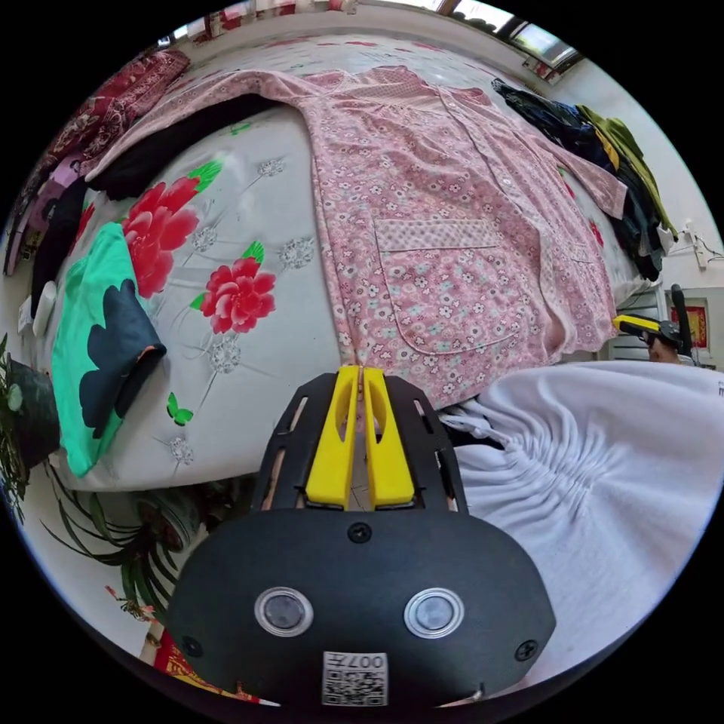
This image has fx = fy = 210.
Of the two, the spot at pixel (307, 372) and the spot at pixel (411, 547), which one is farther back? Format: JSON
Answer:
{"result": "spot at pixel (307, 372)"}
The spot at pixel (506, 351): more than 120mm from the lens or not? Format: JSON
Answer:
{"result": true}
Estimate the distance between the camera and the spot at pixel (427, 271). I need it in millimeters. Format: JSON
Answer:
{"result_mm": 246}
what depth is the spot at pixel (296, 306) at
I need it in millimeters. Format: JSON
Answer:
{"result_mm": 235}
